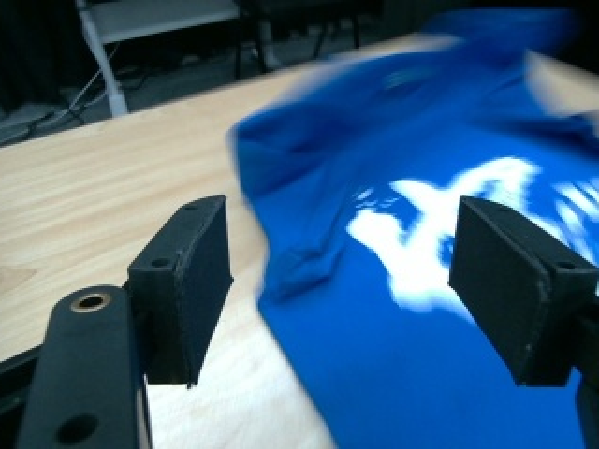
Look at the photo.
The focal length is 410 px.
### How much more distant from the viewpoint is the spot at pixel (540, 79) than the spot at pixel (581, 210) in centimetres?
16.1 centimetres

### Measure the straight-line distance from the spot at pixel (109, 113) to the spot at pixel (77, 195). [centimetres]
164.4 centimetres

### quick q: the spot at pixel (487, 101) farther from cam than the spot at pixel (32, 221)? Answer yes or no.
yes

### So which is further, the spot at pixel (29, 231) or the spot at pixel (109, 113)?
the spot at pixel (109, 113)

### At what distance from the camera does the spot at pixel (77, 195) appear in centimetres?
32.3 centimetres

### Estimate the real-world distance between the spot at pixel (487, 101) and the spot at pixel (540, 79). [centimetres]
14.3 centimetres

### Estimate the distance that separates the spot at pixel (29, 231) and the spot at pixel (581, 210). [centimetres]
39.9 centimetres

